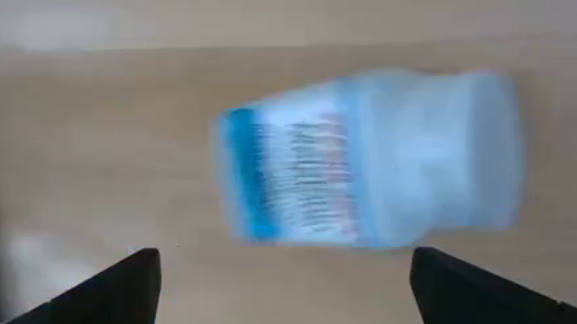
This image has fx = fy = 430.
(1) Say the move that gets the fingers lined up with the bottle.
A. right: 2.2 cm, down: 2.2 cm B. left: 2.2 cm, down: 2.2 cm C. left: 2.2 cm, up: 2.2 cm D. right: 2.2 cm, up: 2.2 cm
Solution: D
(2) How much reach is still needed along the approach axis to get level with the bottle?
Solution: 1.7 cm
